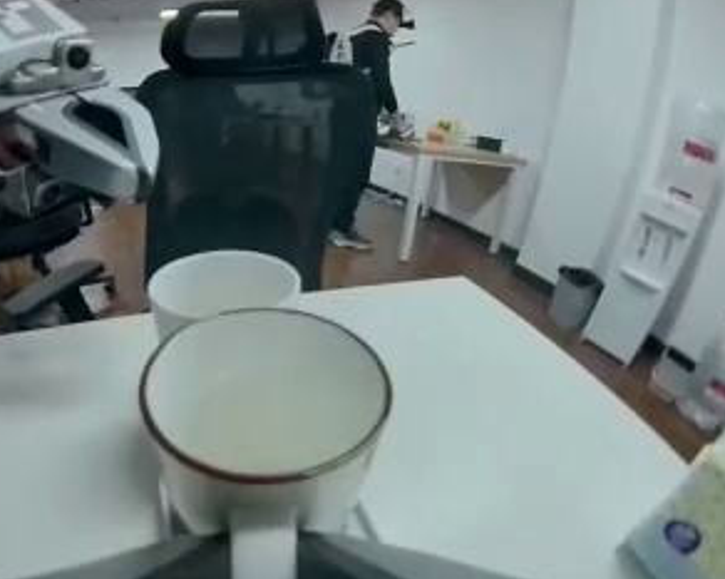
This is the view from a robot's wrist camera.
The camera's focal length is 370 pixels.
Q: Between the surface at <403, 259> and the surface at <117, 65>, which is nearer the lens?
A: The surface at <403, 259>.
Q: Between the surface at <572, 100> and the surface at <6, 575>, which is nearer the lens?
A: The surface at <6, 575>.
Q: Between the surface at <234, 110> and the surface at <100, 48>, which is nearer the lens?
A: The surface at <234, 110>.
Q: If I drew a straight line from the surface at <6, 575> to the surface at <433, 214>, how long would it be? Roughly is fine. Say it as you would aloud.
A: Three hundred eighty-four centimetres.
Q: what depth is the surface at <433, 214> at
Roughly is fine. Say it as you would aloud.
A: Three hundred seventy-three centimetres.
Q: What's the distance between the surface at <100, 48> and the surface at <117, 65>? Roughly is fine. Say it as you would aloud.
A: Thirty-seven centimetres.
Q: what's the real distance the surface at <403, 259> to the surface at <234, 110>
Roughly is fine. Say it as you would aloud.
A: Two hundred ten centimetres.
